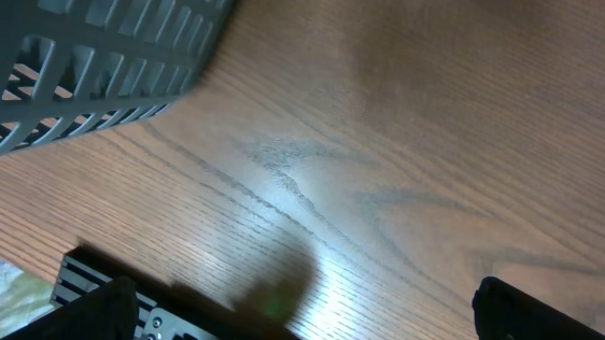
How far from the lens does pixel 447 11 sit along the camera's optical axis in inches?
10.94

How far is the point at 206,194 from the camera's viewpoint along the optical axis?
328 millimetres

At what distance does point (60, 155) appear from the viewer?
340 mm

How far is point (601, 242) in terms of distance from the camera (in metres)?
0.290

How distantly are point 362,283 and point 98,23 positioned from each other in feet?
0.920

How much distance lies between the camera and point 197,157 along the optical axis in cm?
32.3

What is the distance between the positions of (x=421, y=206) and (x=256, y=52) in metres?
0.195

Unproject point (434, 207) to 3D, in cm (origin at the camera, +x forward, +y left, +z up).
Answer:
(30.3, -11.5, -3.2)

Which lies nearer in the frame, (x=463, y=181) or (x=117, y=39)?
(x=117, y=39)

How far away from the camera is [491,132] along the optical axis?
0.945 ft

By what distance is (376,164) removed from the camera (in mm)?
304

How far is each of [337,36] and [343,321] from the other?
10.18 inches

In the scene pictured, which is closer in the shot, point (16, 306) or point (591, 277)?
point (591, 277)

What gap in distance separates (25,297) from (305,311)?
0.305 meters

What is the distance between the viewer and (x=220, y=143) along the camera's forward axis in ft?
1.044

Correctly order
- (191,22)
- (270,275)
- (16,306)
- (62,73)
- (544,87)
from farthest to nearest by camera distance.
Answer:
(16,306) → (270,275) → (544,87) → (191,22) → (62,73)

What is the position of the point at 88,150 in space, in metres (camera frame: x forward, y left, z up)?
(0.335, 0.206, 0.019)

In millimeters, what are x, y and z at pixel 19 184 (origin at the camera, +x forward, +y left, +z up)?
(350, 287, -15)

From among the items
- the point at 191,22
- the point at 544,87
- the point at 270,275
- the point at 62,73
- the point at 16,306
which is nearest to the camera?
the point at 62,73

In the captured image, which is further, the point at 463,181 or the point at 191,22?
the point at 463,181

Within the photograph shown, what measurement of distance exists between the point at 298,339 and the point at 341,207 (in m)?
0.141

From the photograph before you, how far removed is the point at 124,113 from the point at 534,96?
309mm

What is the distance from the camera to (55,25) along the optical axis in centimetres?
13.1
